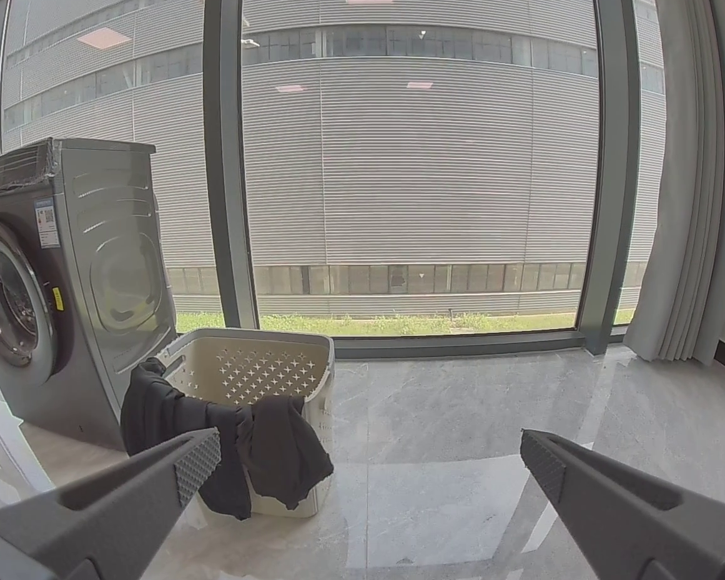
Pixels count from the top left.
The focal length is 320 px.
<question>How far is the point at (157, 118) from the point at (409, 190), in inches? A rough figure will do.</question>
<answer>About 41 in, straight-line.</answer>
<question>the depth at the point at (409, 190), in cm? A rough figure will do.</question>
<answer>Looks like 115 cm.</answer>
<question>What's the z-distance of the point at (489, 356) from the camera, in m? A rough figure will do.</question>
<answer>It's about 1.27 m away.</answer>
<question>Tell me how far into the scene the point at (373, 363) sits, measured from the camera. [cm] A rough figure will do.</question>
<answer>Roughly 126 cm from the viewpoint.</answer>
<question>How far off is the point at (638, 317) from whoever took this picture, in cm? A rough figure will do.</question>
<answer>I'd estimate 109 cm.</answer>
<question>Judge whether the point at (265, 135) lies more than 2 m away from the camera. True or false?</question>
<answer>False.</answer>
